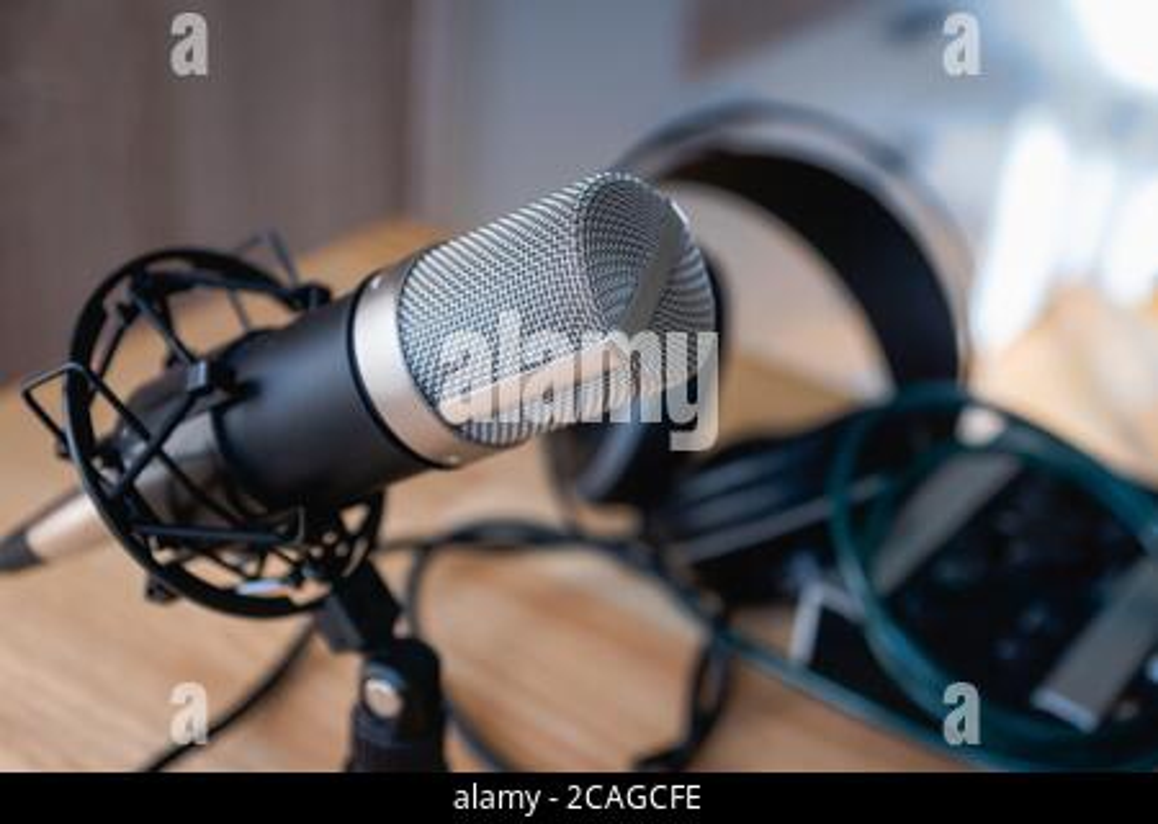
What's the camera's distance to the headphone ear cup at (626, 444) in centimetres? Round it.
around 62 centimetres

What distance separates the microphone stand at (387, 681) from the microphone mesh grille at (549, 294) in centimetres? Round it.
around 12 centimetres

How far off is the microphone stand from whoever took this picture in centimetres? Round it.
around 48 centimetres

Distance of the microphone mesh grille from the lens in centimetres? Round it.
around 41 centimetres

depth from camera for point (328, 529)
Answer in centimetres. Round it.
around 48 centimetres

Judge whether the headphones lies more than 90 centimetres away from the camera.
no

Range to point (562, 83) in centimetres? Round it.
around 84 centimetres

Checking: how far is point (454, 140) from my camera right now in centimetres? Round it.
around 78 centimetres

